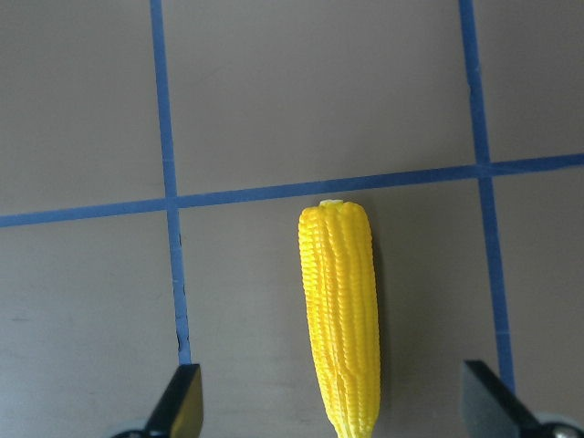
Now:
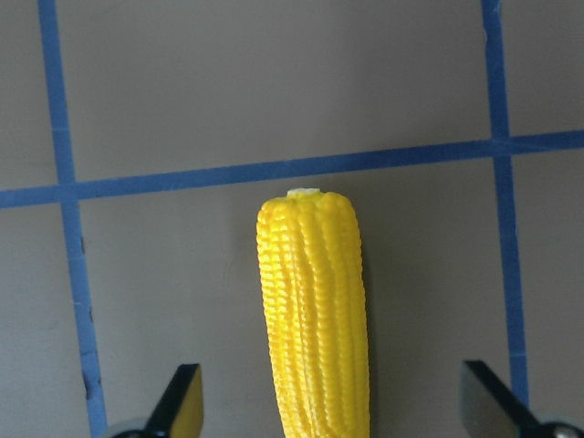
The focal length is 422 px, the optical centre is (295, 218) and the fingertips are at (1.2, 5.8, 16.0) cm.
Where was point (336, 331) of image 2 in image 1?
[351, 297]
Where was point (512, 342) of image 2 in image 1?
[497, 322]
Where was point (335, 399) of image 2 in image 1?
[351, 348]
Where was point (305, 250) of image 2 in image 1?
[329, 240]
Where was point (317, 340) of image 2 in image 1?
[338, 304]
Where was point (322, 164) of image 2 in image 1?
[348, 184]
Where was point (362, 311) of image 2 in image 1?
[372, 287]
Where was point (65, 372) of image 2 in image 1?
[165, 331]
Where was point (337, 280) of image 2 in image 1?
[352, 262]
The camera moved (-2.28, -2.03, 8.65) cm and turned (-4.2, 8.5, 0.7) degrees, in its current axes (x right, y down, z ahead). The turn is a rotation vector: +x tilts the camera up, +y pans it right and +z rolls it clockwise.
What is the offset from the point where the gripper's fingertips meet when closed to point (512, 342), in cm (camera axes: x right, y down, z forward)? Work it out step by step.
Match in image 1: (497, 322)
Lens distortion: small
With the camera's turn undone = (497, 322) rotated by (4.2, -8.5, -0.7) degrees = (423, 283)
Parallax in x = 423 − 512 = -89 px
Pixels from centre = 423 − 295 = 128 px
Depth = (focal length × move right − pixels from centre × move ahead) ÷ parallax = (422 × (-2.28) − 128 × 8.65) ÷ (-89) = (-962.16 − 1107.2) ÷ (-89) = -2069.36 ÷ (-89) = 23.3 cm
Right of the camera = (x − centre x) × depth ÷ focal length = (512 − 295) × 23.3 ÷ 422 = 12.0 cm
Down from the camera = (y − centre y) × depth ÷ focal length = (342 − 218) × 23.3 ÷ 422 = 6.8 cm
From the fingertips = (right, down, depth) − fingertips = (12.0, 6.8, 23.3) − (1.2, 5.8, 16.0) = (10.8, 1.0, 7.3) cm
Would closing now pinch that exact spot? no
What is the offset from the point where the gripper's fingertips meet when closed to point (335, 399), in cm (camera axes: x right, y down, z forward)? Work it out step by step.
Match in image 1: (351, 348)
Lens distortion: small
With the camera's turn undone = (351, 348) rotated by (4.2, -8.5, -0.7) degrees = (289, 314)
Parallax in y = 314 − 399 = -85 px
Pixels from centre = 314 − 218 = 96 px
Depth = (focal length × move down − pixels from centre × move ahead) ÷ parallax = (422 × (-2.03) − 96 × 8.65) ÷ (-85) = (-856.66 − 830.4) ÷ (-85) = -1687.06 ÷ (-85) = 19.8 cm
Right of the camera = (x − centre x) × depth ÷ focal length = (335 − 295) × 19.8 ÷ 422 = 1.9 cm
Down from the camera = (y − centre y) × depth ÷ focal length = (399 − 218) × 19.8 ÷ 422 = 8.5 cm
From the fingertips = (right, down, depth) − fingertips = (1.9, 8.5, 19.8) − (1.2, 5.8, 16.0) = (0.7, 2.7, 3.8) cm
Would closing now pinch that exact spot? no
